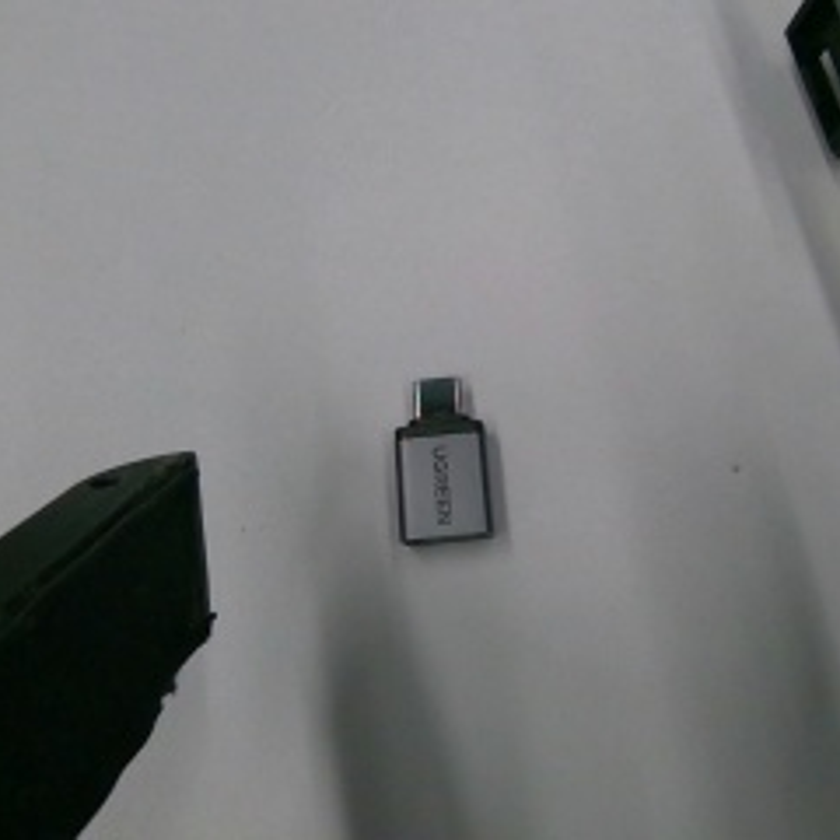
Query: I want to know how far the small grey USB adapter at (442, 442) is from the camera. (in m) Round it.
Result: 0.12 m
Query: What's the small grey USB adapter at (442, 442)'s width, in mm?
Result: 14 mm
